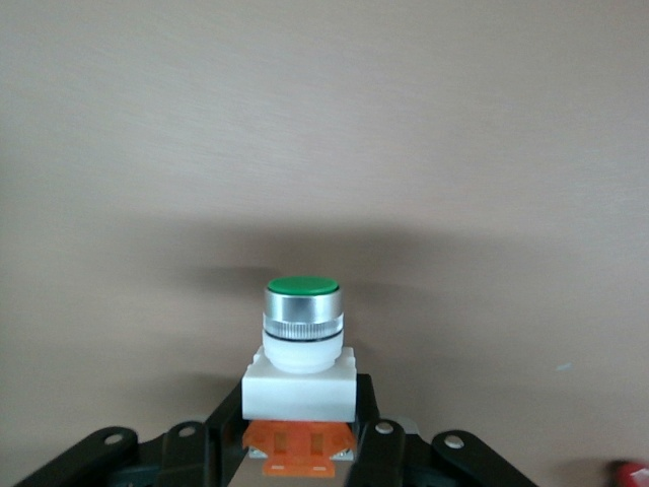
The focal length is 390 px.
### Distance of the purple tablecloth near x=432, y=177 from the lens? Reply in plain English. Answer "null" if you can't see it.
null

### Along the viewing direction, how far away is the point at x=428, y=427? Reply in plain English.
Roughly 17.6 cm.

### Where in the image can you see the green-capped button? Answer "null" if you can't see it.
x=301, y=365

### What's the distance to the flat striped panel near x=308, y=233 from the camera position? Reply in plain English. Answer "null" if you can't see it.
null

